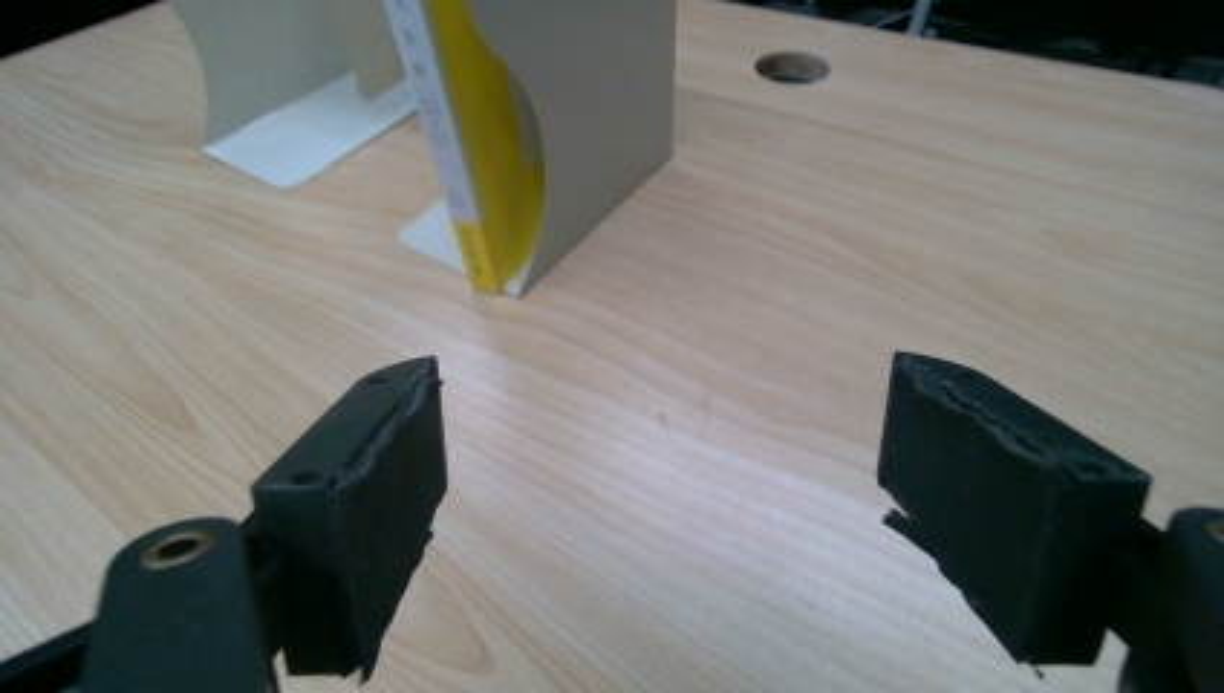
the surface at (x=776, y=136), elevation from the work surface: 0.000m.
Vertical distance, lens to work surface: 0.197m.
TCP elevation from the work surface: 0.108m.
